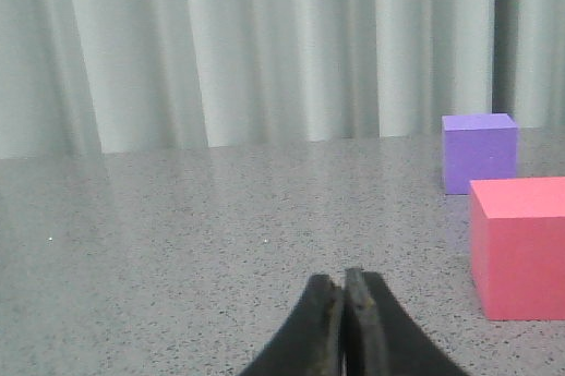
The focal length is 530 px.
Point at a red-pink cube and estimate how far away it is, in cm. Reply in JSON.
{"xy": [539, 228], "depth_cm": 27.2}
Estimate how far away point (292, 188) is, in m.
0.530
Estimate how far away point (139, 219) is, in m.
0.475
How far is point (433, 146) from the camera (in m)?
0.638
